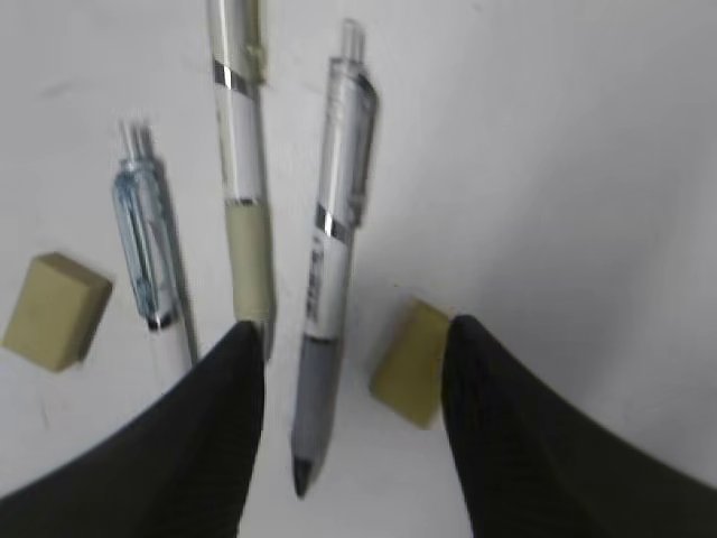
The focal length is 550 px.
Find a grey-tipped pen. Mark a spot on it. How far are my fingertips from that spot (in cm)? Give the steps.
Where the fingertips would meet: at (355, 364), depth: about 12.1 cm
Grey-tipped pen: at (329, 257), depth: about 16.7 cm
Ahead = object depth - fingertip depth = 16.7 - 12.1 = 4.6 cm
Right of the fingertips: about -0.8 cm
Down from the fingertips: about -2.3 cm
Straight-line distance = sqrt(ahead^2 + right^2 + down^2) = sqrt(4.6^2 + (-0.8)^2 + (-2.3)^2) = 5.2 cm
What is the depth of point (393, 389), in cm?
16.5
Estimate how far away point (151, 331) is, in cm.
17.3
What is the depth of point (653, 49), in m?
0.150
